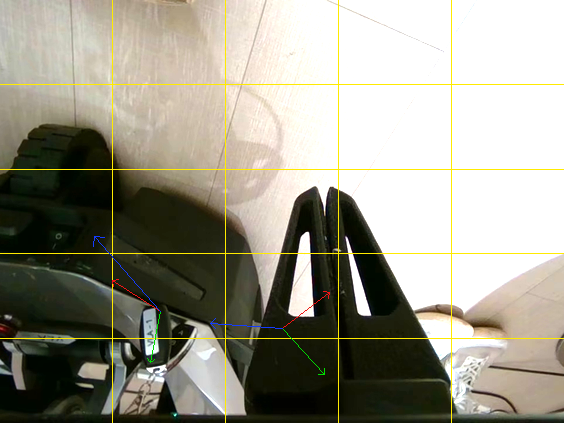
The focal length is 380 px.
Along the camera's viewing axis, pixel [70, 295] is 358 mm out.
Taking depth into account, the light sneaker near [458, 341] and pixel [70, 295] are 658 mm apart.
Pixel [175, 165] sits 556 mm from the camera.
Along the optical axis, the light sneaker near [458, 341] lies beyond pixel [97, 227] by 334 mm.
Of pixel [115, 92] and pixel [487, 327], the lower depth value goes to pixel [115, 92].
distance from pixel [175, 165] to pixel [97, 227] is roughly 198 mm
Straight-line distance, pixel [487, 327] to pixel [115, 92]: 778 mm.
